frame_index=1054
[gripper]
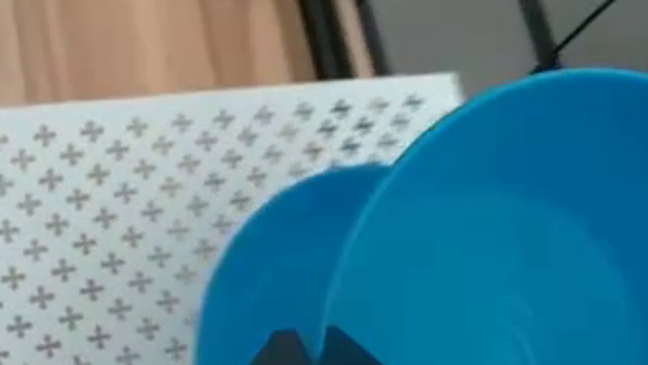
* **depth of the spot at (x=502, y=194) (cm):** 14.9
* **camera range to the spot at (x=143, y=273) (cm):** 20.4
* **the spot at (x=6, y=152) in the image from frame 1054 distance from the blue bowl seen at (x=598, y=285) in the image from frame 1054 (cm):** 18.2
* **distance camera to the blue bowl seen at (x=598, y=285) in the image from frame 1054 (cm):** 15.9
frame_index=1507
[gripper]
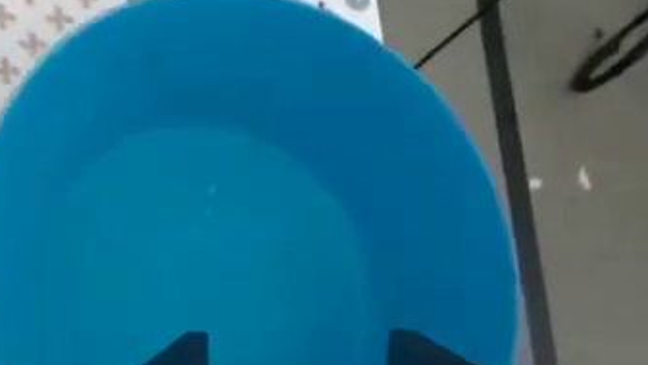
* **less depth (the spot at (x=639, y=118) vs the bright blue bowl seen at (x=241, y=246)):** bright blue bowl seen at (x=241, y=246)
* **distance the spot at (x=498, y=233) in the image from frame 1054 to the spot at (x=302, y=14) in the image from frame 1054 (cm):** 31.1
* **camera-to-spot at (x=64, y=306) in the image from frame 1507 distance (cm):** 14.2
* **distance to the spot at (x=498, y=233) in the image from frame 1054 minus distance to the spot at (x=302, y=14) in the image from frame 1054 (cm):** -28.0
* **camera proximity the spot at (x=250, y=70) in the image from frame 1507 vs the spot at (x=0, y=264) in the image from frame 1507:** spot at (x=0, y=264) in the image from frame 1507
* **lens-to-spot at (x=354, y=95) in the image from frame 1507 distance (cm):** 16.7
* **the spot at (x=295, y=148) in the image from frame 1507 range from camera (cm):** 18.0
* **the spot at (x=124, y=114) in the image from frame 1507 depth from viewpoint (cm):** 15.3
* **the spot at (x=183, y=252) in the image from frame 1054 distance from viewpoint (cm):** 21.1
